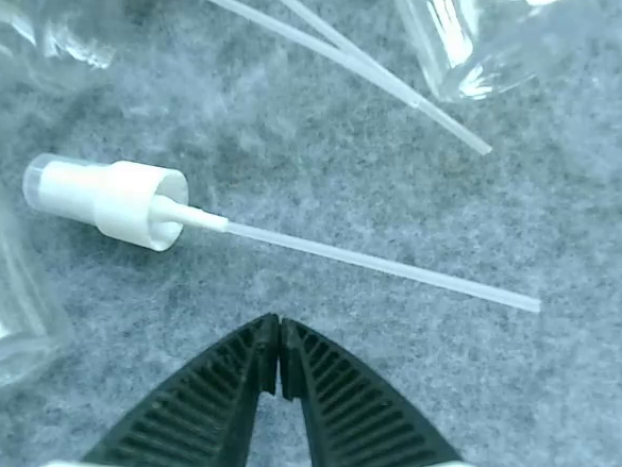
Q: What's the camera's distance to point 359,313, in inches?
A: 5.3 inches
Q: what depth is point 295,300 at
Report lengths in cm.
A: 13.7 centimeters
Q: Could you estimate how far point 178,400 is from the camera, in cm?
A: 9.3 centimeters
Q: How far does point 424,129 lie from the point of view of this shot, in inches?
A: 5.6 inches
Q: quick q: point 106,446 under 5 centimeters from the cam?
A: Nope
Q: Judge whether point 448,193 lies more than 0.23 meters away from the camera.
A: Nope
